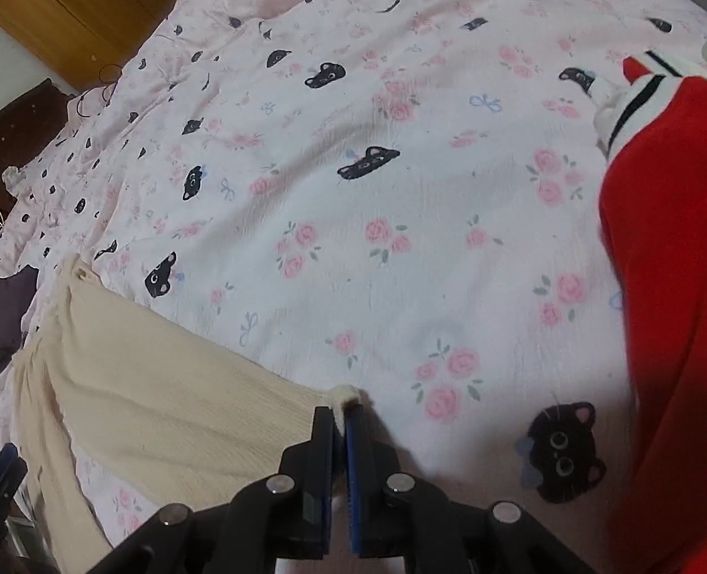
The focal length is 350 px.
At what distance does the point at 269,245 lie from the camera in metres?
0.175

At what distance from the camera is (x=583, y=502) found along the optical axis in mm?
73

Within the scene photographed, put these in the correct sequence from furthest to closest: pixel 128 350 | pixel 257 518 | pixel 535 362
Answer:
pixel 128 350 → pixel 535 362 → pixel 257 518

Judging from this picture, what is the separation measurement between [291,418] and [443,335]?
0.217 ft

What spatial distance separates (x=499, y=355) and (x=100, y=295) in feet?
0.941

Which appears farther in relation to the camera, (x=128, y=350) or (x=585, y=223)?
(x=128, y=350)

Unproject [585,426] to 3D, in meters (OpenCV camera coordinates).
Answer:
(0.075, 0.041, 0.085)

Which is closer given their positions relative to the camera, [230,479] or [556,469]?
[556,469]

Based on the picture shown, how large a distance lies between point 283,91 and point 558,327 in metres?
0.270

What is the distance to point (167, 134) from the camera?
0.367 meters

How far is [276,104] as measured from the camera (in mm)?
252

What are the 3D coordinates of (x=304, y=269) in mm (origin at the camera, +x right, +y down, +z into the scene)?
(-23, -8, 161)

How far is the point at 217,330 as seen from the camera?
6.68 inches

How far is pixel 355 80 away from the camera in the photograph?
0.736 feet

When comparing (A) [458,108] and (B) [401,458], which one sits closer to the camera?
(B) [401,458]

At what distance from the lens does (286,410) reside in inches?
5.07

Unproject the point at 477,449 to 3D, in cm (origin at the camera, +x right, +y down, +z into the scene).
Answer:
(4.1, 5.1, 9.8)

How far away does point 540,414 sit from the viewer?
0.095 meters

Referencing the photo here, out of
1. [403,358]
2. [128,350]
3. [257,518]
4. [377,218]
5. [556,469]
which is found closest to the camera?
[257,518]

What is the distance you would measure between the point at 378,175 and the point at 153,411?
16.6cm

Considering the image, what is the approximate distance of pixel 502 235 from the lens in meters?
0.129

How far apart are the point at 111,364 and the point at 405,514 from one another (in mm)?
206

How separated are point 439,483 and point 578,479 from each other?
4.7 cm
